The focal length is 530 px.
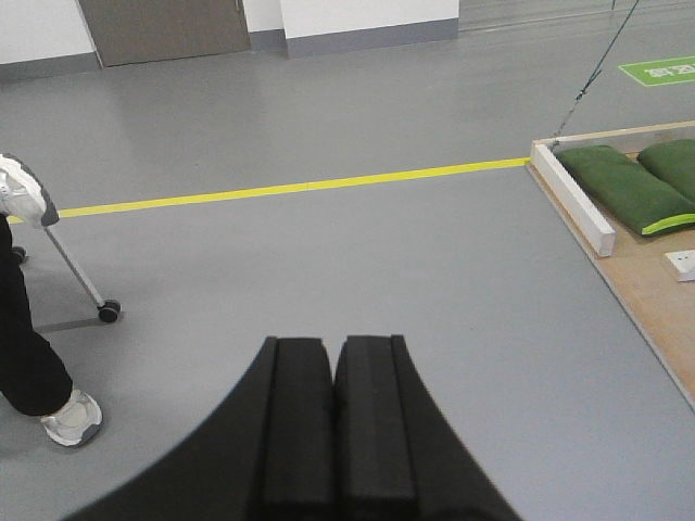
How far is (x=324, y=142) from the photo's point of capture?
7.299 ft

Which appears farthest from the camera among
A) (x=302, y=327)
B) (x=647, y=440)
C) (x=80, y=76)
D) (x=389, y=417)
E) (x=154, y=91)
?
(x=80, y=76)

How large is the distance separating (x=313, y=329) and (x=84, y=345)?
61.0cm

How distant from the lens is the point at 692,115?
2061mm

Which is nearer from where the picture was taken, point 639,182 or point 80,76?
point 639,182

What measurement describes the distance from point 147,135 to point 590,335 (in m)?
2.05

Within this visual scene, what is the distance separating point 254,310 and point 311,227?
0.39 meters

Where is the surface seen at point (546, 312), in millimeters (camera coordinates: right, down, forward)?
(520, 184, 1325)

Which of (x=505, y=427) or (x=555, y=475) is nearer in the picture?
(x=555, y=475)

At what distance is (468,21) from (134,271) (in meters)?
2.48

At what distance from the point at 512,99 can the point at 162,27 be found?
2.13 m

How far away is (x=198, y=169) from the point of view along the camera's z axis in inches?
85.36

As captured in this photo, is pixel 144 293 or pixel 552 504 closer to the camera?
pixel 552 504

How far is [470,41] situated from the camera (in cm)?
299.4

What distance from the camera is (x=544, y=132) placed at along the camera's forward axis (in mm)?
2074

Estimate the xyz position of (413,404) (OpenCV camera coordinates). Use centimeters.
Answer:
(1.5, 3.3, 10.5)

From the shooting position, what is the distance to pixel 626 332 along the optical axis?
49.03 inches

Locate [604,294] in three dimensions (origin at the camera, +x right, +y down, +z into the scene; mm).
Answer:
(673, 144, 1350)

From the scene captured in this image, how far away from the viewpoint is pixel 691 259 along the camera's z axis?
1.32m

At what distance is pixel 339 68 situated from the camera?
290.5cm

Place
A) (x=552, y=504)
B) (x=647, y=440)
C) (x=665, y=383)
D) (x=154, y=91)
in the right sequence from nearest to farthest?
(x=552, y=504), (x=647, y=440), (x=665, y=383), (x=154, y=91)

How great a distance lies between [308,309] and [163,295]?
17.49 inches

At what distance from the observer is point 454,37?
10.070 feet
